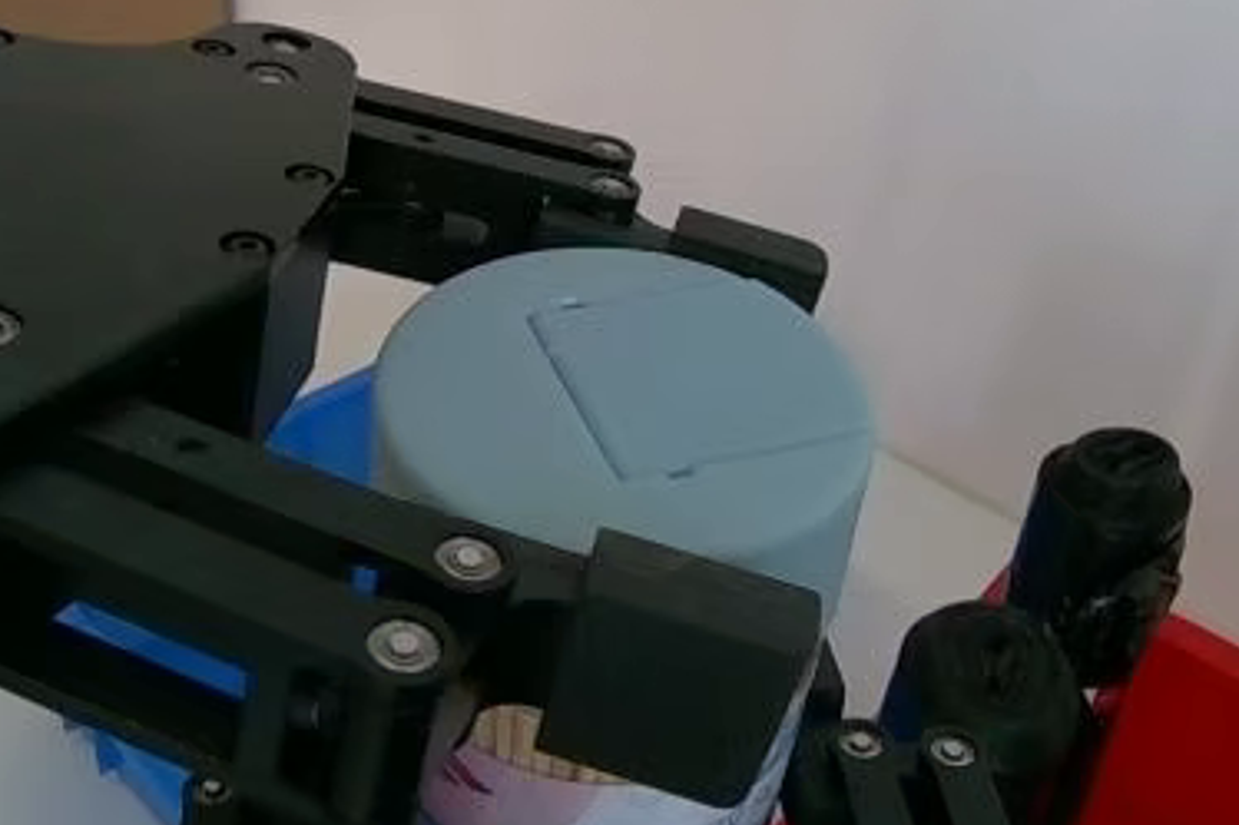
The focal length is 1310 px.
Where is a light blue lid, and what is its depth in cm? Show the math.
Pixel: (561, 392)
Edge pixels: (385, 346), (868, 463)
Span in pixels = √((868 - 385)² + (463 - 346)²) = 497 px
Real span ≈ 4.5 cm
Depth = focal length · real span / span in pixels = 1310 · 4.5 / 497 = 11.9 cm
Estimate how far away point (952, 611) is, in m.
0.284
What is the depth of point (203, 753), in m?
0.099
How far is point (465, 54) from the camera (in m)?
0.718
